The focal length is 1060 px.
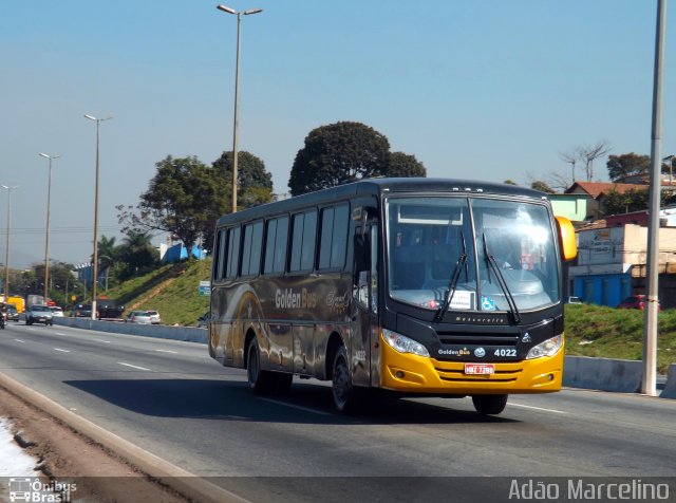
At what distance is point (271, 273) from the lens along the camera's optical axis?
17469 millimetres

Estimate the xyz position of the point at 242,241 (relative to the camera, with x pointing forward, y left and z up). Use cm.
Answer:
(1944, 175, 18)

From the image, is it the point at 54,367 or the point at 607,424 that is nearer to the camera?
the point at 607,424

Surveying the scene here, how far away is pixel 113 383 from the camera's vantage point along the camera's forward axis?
20.5 metres

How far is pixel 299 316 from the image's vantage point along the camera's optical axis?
15.9 metres

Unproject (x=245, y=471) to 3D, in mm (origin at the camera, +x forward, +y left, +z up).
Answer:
(9625, 837, -1995)

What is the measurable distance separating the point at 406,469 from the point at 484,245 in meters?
4.19

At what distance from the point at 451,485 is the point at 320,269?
6.73 metres

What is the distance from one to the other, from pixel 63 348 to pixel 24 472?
27.2 m

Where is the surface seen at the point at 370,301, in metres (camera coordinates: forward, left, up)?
(13.02, -0.39, -0.61)

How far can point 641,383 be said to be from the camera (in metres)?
20.9

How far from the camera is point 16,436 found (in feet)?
38.0

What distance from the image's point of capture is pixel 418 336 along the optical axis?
12586 millimetres

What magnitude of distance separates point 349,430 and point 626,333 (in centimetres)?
2614

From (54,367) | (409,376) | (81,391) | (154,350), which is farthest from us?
(154,350)

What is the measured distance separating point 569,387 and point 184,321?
53.8 metres

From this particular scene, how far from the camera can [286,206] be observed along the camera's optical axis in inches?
671

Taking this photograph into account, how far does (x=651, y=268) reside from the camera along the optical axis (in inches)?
818

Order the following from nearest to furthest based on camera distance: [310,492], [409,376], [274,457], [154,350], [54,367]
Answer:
[310,492] < [274,457] < [409,376] < [54,367] < [154,350]

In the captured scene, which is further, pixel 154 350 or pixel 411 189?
pixel 154 350

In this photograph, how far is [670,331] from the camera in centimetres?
3547

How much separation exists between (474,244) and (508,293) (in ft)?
2.38

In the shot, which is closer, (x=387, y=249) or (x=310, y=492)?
(x=310, y=492)
